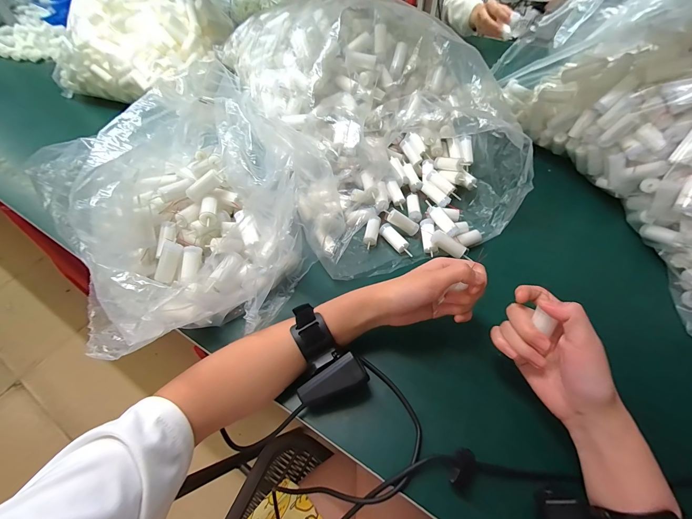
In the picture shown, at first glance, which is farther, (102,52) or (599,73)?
(102,52)

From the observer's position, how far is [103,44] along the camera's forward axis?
0.641 meters

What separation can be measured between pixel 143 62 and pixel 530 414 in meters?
0.914

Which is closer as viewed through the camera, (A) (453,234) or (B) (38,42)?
(A) (453,234)

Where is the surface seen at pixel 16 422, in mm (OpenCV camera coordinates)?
(-1194, 590, 1071)

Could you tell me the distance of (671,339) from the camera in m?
0.362

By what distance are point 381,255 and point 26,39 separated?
1360mm

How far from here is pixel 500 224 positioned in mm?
459

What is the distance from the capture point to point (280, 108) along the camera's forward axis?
0.459m

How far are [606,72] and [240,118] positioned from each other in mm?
530

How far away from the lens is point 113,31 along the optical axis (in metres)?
0.663

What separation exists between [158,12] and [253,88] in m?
0.369

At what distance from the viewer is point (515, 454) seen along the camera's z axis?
0.948ft

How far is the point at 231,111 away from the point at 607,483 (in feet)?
1.801

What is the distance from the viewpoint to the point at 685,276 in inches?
14.84

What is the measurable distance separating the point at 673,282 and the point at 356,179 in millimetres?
466

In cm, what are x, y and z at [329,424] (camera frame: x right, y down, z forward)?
(-1.7, 17.8, 31.9)

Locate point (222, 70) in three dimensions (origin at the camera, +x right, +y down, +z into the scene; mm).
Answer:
(-169, -260, 406)

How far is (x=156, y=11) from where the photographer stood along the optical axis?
64.4 centimetres

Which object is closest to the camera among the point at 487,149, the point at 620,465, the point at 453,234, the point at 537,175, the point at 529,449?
the point at 620,465

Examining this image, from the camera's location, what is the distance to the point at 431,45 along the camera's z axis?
422mm

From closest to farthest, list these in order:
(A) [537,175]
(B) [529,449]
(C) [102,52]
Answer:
(B) [529,449], (A) [537,175], (C) [102,52]

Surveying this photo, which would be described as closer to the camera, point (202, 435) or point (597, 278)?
point (202, 435)
